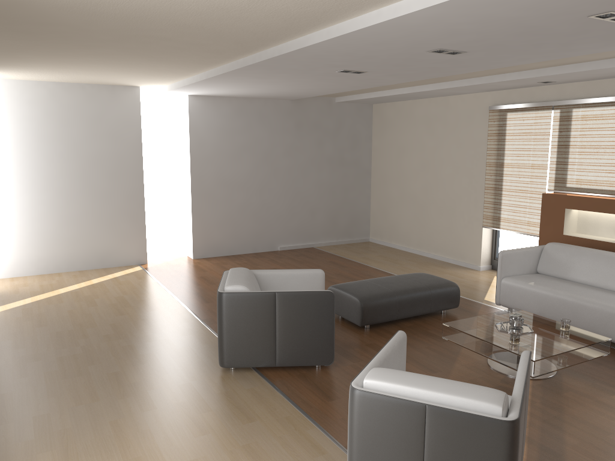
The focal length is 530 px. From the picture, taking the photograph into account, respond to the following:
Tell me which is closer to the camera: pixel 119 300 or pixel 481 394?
pixel 481 394

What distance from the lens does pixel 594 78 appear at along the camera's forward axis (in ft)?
19.3

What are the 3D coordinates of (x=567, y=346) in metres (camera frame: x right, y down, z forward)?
(1.93, 0.87, 3.97)

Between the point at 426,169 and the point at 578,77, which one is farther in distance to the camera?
the point at 426,169

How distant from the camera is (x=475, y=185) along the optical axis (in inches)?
300

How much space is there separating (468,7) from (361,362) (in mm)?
2788

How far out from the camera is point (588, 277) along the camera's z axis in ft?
17.9

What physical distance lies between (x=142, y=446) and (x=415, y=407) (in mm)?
1745

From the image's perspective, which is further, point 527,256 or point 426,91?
point 426,91

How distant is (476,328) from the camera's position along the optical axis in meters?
4.36

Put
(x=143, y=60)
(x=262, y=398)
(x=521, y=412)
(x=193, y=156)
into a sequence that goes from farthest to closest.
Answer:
(x=193, y=156) → (x=143, y=60) → (x=262, y=398) → (x=521, y=412)

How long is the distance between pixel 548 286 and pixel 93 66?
5.24 meters

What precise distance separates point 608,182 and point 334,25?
3.98 meters

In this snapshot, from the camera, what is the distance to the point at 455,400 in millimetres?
2316

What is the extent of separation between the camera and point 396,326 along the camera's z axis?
528 centimetres

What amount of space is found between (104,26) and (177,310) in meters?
3.08

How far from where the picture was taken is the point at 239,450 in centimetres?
313

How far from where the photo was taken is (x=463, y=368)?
429 centimetres

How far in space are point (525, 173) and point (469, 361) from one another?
3370 millimetres

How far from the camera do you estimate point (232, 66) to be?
5.33m

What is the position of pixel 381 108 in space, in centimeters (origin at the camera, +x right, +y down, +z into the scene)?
(131, -216, 939)

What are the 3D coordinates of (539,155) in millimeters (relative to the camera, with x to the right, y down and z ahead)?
(2899, -944, 6668)

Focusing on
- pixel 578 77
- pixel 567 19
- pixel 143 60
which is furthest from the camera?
pixel 578 77
